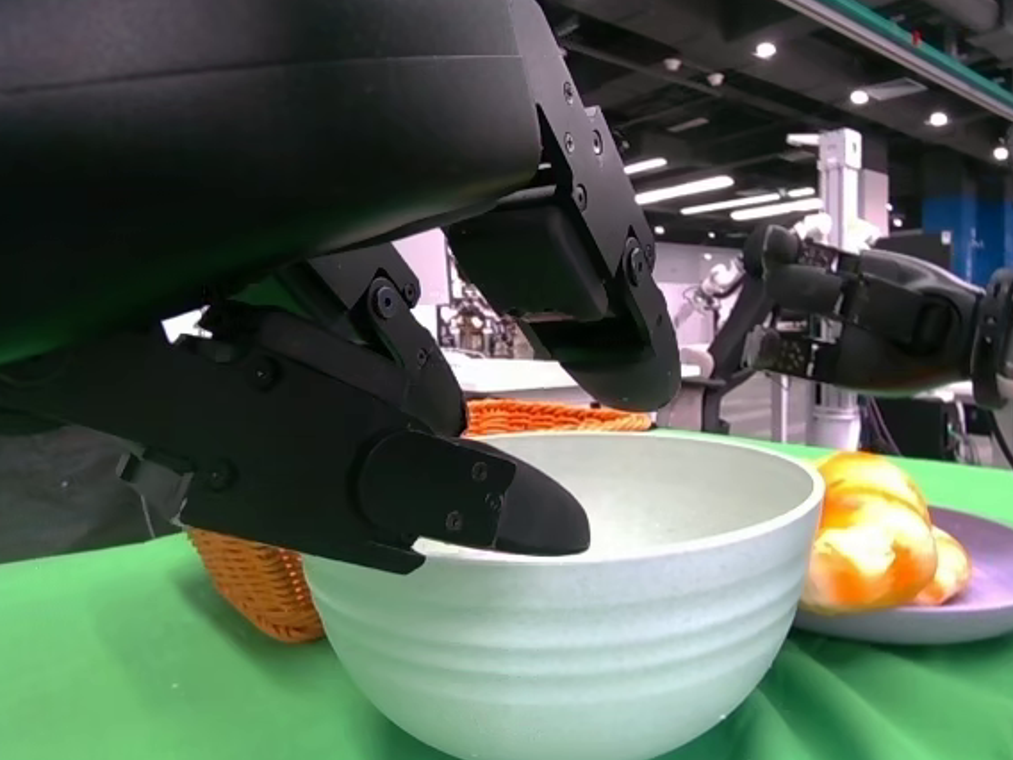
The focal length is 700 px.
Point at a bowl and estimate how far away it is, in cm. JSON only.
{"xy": [578, 619], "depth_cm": 17.6}
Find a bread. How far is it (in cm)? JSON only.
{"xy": [874, 539], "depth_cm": 29.8}
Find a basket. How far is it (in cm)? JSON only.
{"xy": [261, 586], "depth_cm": 33.1}
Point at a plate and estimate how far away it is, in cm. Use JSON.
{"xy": [988, 586], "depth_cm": 37.0}
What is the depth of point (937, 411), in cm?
299.2
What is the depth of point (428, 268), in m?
1.48
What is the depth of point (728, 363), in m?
2.08
